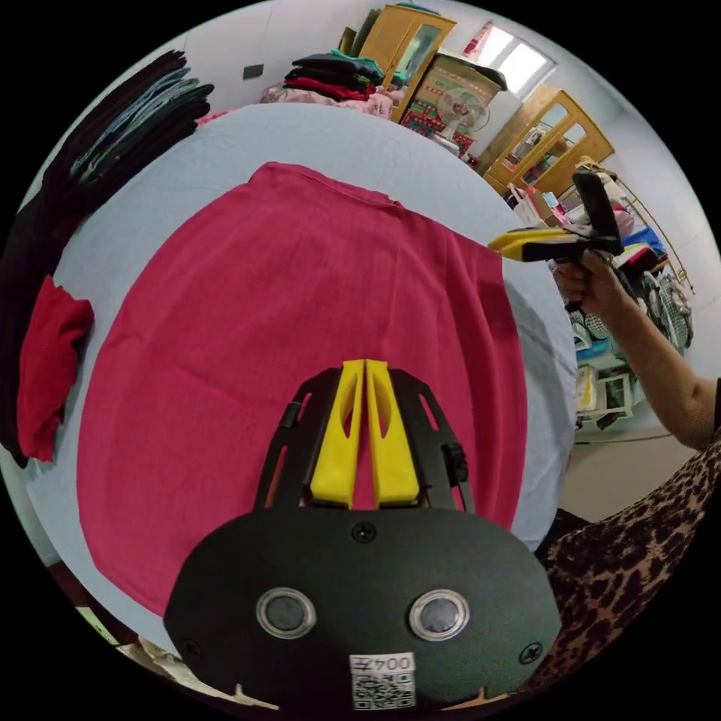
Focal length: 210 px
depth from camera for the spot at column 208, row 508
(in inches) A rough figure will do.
approx. 4 inches
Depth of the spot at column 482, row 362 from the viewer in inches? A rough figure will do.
approx. 8 inches
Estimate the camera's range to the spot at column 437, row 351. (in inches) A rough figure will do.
approx. 8 inches
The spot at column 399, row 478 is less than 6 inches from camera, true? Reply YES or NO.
YES
